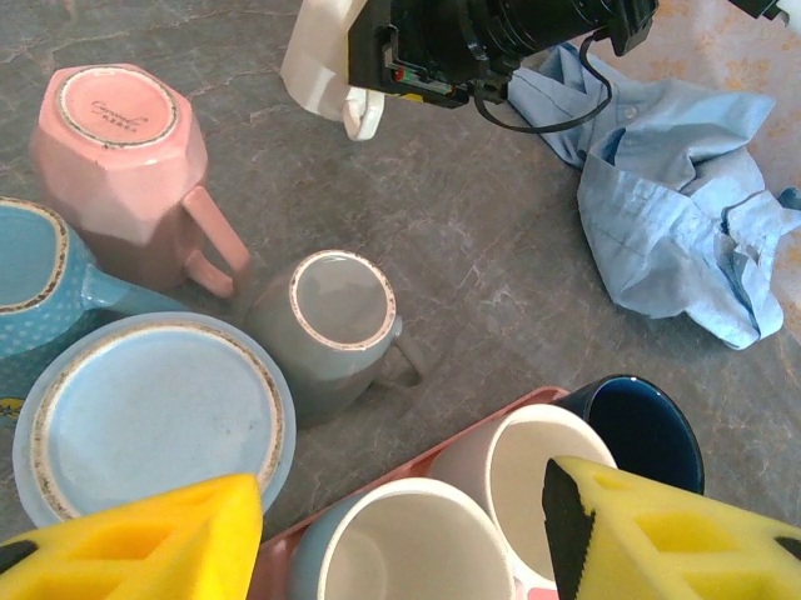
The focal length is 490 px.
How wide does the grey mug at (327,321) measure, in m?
0.062
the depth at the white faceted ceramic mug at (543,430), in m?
0.253
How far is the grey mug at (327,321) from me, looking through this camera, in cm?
22.2
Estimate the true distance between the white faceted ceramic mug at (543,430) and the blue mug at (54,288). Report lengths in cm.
22.7
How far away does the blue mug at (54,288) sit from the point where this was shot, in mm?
181
